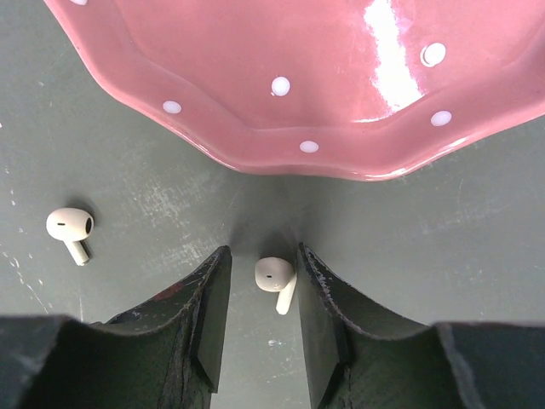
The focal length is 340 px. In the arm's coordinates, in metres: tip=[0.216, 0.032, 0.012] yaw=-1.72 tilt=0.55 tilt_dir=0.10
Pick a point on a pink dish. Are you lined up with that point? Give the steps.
Pink dish: pixel (392, 83)
Where the gripper would land: (265, 249)
Offset right in the image ≈ 0.045 m
Offset up in the image ≈ 0.071 m
Image right, in the arm's axes = (cos(yaw), sin(yaw)) = (cos(-1.72), sin(-1.72)) = (-0.149, -0.989)
Image up, in the arm's axes = (-sin(yaw), cos(yaw)) = (0.989, -0.149)
Move = offset right × image right + offset up × image up = 0.045 × (-0.149, -0.989) + 0.071 × (0.989, -0.149) = (0.064, -0.055) m
Goal = tip + move = (0.216, 0.032) + (0.064, -0.055) = (0.280, -0.023) m
Length of the move = √(0.064² + (-0.055)²) = 0.084 m
Lined up (within 0.02 m)? 0.084 ≥ 0.02, so no
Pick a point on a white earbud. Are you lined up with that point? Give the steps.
White earbud: pixel (69, 225)
Where the gripper would land: (265, 249)
Offset right in the image ≈ -0.087 m
Offset up in the image ≈ 0.011 m
Image right, in the arm's axes = (cos(yaw), sin(yaw)) = (cos(-1.72), sin(-1.72)) = (-0.149, -0.989)
Image up, in the arm's axes = (-sin(yaw), cos(yaw)) = (0.989, -0.149)
Move = offset right × image right + offset up × image up = -0.087 × (-0.149, -0.989) + 0.011 × (0.989, -0.149) = (0.024, 0.084) m
Goal = tip + move = (0.216, 0.032) + (0.024, 0.084) = (0.240, 0.116) m
Length of the move = √(0.024² + 0.084²) = 0.087 m
Lined up (within 0.02 m)? 0.087 ≥ 0.02, so no
